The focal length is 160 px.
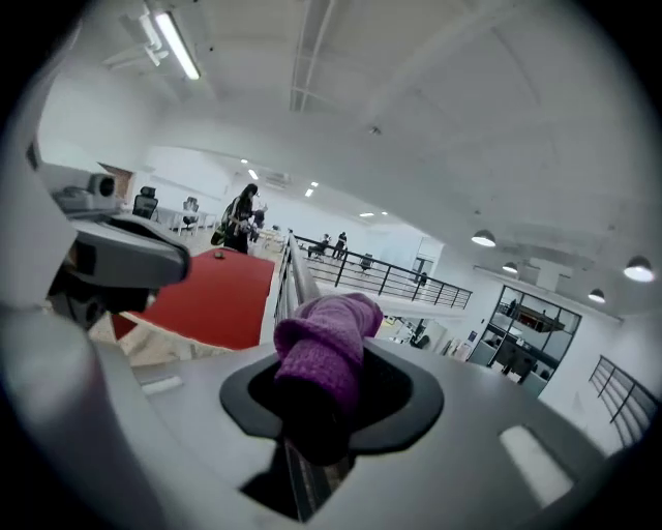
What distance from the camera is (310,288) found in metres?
0.464

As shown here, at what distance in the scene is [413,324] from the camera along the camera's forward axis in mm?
7865

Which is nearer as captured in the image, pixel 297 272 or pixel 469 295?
pixel 297 272

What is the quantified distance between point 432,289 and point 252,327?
18.239ft

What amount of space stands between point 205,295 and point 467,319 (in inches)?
315.56

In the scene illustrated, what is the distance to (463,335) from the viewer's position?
505.4cm

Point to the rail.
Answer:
(283, 270)

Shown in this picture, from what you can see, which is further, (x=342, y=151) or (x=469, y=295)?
(x=469, y=295)

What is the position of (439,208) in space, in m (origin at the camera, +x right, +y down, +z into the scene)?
(2.636, -1.327, 3.406)

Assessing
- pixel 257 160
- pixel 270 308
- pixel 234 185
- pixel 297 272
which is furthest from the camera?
pixel 234 185

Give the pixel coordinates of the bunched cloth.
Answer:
[329,343]

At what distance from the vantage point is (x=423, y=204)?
11.000 feet

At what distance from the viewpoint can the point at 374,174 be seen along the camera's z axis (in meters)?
2.894

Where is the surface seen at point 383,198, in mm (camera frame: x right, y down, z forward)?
(1064, -1384, 3214)

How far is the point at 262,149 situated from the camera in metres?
2.331

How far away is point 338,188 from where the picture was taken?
117.91 inches

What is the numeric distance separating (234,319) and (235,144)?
3.149m

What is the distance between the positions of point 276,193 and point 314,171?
16.142 ft

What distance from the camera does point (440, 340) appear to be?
5855 mm
